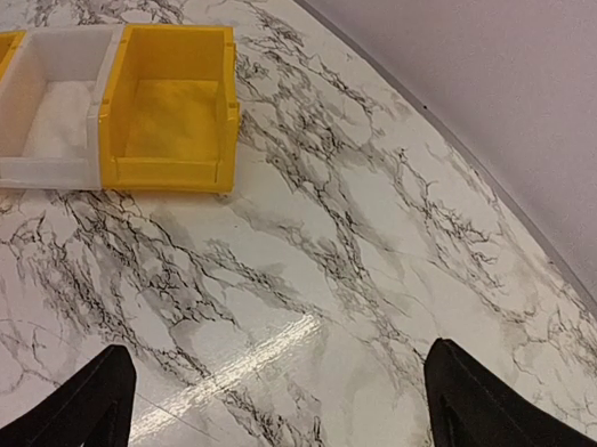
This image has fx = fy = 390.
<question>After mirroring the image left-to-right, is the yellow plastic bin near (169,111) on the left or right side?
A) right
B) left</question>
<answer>A</answer>
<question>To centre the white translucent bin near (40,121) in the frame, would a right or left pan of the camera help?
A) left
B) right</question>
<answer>A</answer>
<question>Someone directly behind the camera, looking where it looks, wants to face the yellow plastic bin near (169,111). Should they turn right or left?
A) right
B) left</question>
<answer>B</answer>
